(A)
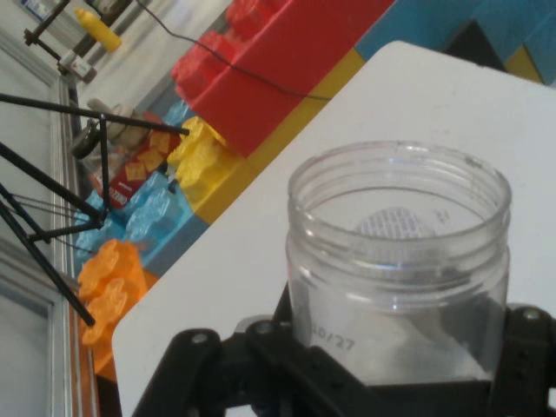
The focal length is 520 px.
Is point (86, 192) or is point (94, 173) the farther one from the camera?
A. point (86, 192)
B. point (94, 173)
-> A
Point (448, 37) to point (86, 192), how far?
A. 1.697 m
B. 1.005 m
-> B
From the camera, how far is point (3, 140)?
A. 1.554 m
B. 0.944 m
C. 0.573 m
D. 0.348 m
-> A
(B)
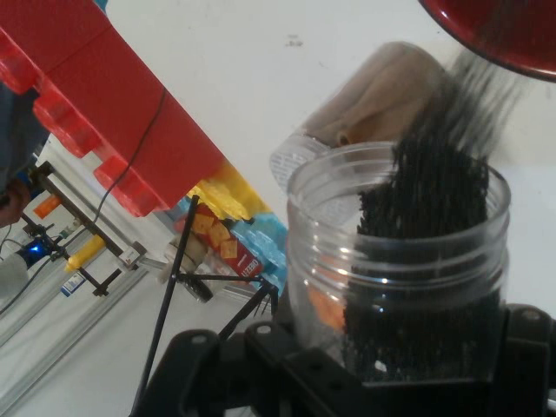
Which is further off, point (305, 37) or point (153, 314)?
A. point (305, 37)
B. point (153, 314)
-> B
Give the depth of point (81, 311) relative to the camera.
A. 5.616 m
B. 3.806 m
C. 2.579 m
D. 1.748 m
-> C
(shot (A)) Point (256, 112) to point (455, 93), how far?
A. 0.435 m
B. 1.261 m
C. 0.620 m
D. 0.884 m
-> A
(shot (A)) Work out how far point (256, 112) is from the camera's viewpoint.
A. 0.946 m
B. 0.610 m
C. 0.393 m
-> A
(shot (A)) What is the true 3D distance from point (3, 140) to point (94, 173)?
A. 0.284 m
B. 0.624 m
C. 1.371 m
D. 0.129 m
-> B
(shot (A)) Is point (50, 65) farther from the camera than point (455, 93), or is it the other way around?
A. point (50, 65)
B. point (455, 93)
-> A
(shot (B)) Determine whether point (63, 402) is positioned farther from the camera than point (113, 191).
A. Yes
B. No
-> A
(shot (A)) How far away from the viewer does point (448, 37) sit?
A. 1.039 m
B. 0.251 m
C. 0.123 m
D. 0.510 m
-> A
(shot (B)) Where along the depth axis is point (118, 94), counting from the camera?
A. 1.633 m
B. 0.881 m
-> B
